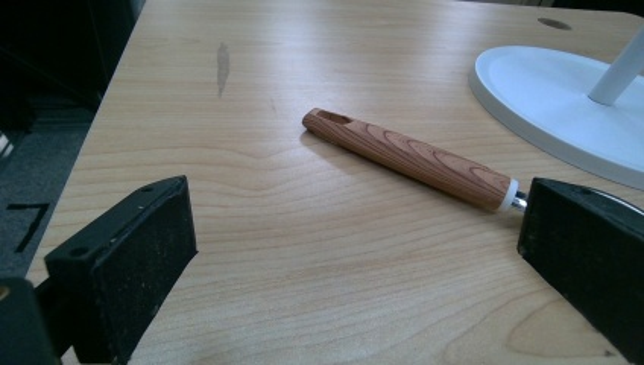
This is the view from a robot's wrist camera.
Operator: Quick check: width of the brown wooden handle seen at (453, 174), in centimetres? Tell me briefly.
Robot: About 1.9 centimeters, judging by the image.
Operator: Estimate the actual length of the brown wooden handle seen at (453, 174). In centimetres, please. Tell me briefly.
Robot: That's around 11.9 centimeters.
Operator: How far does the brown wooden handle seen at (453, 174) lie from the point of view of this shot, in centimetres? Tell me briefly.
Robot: 16.7 centimeters from the camera.
